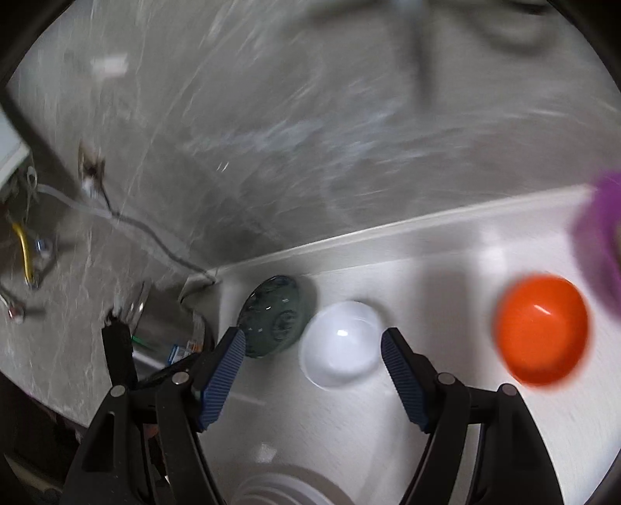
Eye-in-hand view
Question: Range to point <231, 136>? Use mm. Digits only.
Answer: 233

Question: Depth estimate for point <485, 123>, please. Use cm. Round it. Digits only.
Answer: 15

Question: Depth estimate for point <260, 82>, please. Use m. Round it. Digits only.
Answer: 0.17

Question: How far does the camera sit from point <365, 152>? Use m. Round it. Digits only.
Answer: 0.22

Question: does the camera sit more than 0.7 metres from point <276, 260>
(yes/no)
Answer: no

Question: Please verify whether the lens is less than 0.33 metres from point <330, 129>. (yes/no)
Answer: yes

